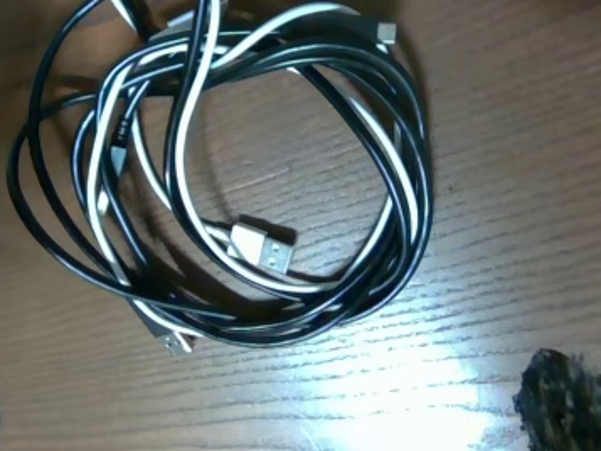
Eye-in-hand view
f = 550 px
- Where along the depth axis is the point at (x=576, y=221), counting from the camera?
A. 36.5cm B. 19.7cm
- B
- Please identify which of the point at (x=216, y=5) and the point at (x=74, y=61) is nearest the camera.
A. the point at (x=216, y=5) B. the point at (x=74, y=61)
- A
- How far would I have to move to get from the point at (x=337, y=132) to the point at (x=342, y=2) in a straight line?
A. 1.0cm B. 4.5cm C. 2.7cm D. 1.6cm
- B
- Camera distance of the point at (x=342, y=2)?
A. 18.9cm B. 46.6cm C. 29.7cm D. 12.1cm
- A
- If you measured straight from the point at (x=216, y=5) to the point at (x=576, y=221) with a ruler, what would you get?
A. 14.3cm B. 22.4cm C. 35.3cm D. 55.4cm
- A
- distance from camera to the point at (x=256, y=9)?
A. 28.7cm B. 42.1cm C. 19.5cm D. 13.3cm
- C
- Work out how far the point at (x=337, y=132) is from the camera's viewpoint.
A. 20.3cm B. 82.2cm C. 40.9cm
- A
